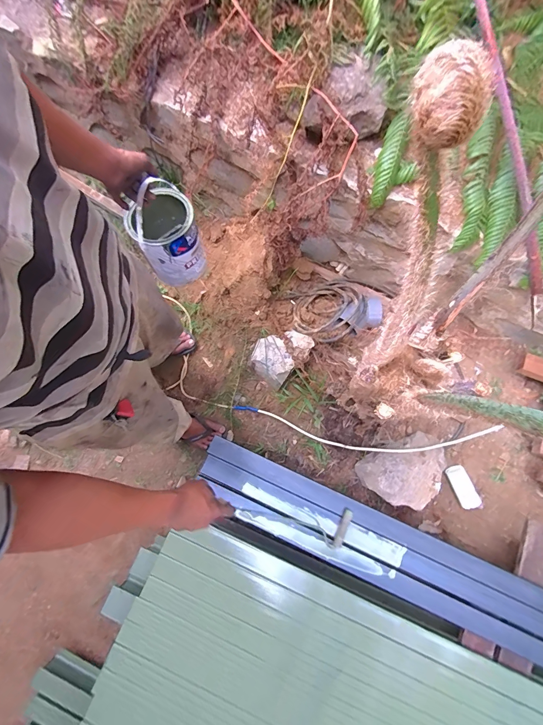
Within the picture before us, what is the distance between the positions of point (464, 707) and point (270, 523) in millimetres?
673

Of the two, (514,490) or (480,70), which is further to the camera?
(514,490)

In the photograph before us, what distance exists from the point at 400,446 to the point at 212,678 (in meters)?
0.86

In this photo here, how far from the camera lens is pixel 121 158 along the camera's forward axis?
0.60 metres

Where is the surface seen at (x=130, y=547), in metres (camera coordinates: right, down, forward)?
(-0.503, 0.662, 1.209)

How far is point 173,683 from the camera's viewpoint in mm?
877

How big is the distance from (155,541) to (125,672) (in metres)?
0.33

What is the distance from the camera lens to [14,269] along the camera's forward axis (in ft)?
0.79

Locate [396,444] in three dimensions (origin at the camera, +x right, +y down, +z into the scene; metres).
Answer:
(0.446, 0.292, 1.201)

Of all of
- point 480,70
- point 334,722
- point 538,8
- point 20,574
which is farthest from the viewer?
point 20,574

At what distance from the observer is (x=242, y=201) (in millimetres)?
1330

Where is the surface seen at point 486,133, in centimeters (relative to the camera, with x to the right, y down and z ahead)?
(59.8, -63.5, 93.9)

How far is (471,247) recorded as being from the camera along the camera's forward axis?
1.04m

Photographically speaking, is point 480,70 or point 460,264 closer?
point 480,70

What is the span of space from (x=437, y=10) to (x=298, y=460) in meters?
1.51

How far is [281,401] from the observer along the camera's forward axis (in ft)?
4.23

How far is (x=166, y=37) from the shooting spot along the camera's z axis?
3.567 feet

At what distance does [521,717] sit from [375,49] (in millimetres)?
1844

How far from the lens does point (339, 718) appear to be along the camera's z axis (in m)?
0.86

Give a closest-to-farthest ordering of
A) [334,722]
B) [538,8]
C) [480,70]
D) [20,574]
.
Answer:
1. [480,70]
2. [334,722]
3. [538,8]
4. [20,574]

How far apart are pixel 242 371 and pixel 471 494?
0.96 metres

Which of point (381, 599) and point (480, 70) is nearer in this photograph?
point (480, 70)

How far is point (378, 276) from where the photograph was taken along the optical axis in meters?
1.33
